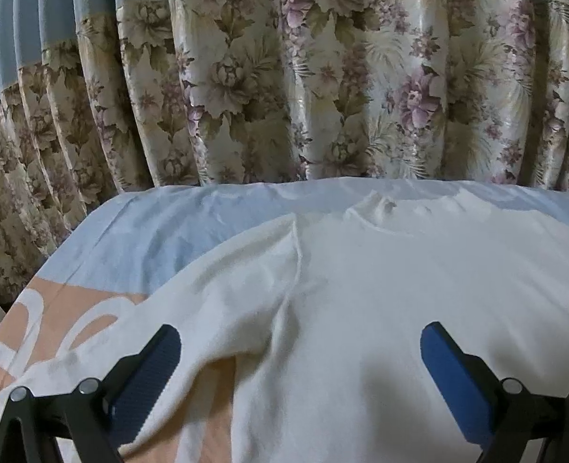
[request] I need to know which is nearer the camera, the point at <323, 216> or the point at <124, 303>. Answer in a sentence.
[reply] Pretty sure it's the point at <124, 303>.
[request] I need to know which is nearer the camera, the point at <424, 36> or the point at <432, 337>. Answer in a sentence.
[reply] Pretty sure it's the point at <432, 337>.
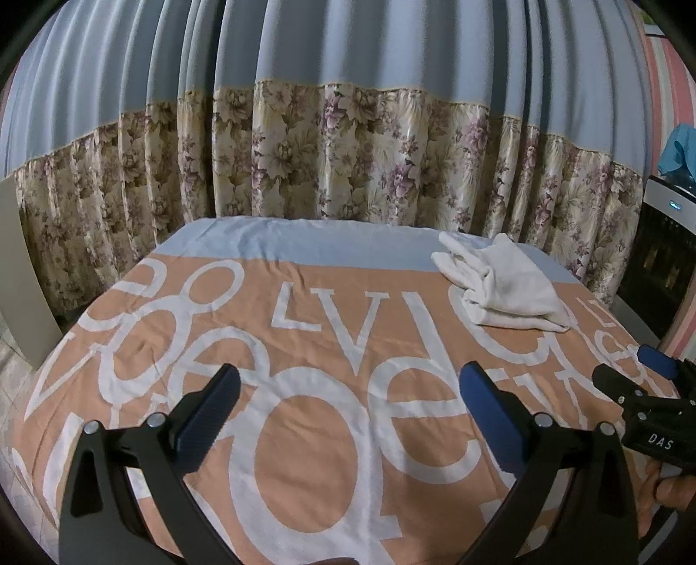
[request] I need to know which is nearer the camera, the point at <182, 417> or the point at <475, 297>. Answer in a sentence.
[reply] Pretty sure it's the point at <182, 417>.
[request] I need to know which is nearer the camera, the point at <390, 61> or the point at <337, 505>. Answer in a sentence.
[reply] Pretty sure it's the point at <337, 505>.
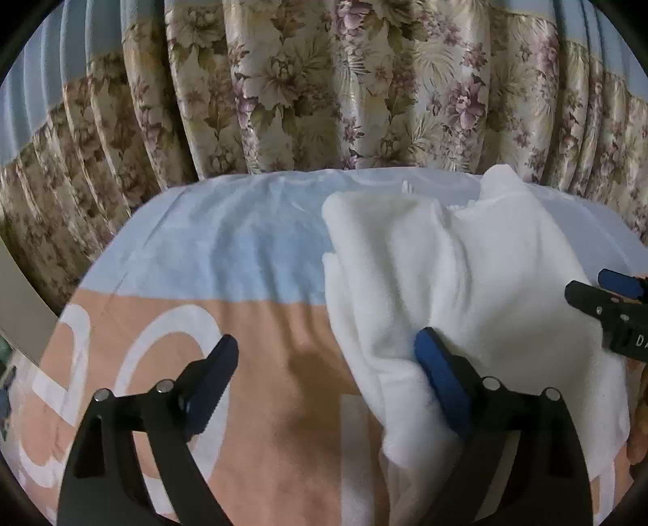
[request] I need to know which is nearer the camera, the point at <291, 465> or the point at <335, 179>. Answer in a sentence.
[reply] Pretty sure it's the point at <291, 465>.
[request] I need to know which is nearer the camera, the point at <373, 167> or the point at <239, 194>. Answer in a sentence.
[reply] Pretty sure it's the point at <239, 194>.
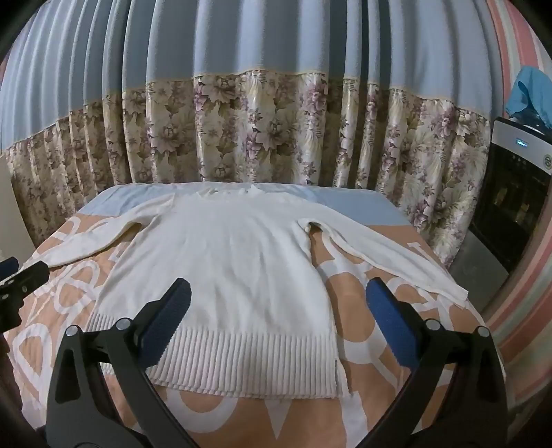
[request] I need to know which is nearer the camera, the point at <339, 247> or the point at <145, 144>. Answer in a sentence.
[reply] Pretty sure it's the point at <339, 247>.
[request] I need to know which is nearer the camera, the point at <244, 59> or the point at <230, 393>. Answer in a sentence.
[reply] Pretty sure it's the point at <230, 393>.
